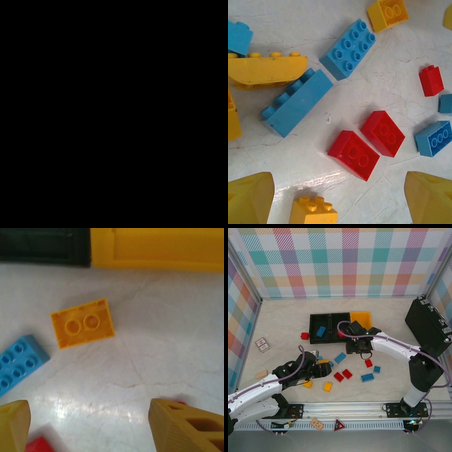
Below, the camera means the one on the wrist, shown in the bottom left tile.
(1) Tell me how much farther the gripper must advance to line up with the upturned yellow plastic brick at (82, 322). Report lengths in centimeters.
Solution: 7.4 cm.
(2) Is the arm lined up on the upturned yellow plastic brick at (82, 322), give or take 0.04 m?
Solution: Yes.
